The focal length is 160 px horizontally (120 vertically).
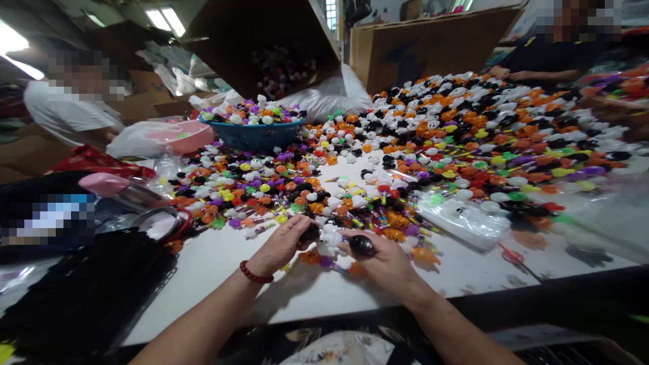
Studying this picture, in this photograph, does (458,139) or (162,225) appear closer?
(162,225)

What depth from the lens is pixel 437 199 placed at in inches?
16.69

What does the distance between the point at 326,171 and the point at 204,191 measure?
0.403 m

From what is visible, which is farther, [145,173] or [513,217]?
[145,173]

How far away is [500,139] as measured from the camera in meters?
0.468

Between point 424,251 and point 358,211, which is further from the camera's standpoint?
point 358,211

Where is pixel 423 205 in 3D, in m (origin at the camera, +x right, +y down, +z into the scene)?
(0.278, 0.078, 0.431)

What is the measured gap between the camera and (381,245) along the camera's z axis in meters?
0.229

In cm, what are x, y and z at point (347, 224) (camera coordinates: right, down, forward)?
(7.0, 13.7, 40.5)

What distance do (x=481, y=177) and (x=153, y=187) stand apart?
102.7 cm

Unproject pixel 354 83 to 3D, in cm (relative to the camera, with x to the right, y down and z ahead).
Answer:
(16.9, -63.5, 77.2)

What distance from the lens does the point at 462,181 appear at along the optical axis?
1.430ft

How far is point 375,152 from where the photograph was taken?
2.239 feet

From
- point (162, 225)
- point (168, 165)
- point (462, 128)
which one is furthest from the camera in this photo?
point (168, 165)

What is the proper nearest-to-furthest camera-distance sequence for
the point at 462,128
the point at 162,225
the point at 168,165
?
the point at 162,225 → the point at 462,128 → the point at 168,165

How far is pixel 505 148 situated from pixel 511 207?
229mm

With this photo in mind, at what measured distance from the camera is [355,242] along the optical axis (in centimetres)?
21.6

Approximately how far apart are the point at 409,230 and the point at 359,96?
80.2 cm

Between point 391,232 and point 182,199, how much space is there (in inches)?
24.74

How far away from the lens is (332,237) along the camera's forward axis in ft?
0.836

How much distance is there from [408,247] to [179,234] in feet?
1.897

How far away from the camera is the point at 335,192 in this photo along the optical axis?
498 millimetres

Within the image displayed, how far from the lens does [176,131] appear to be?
749 mm
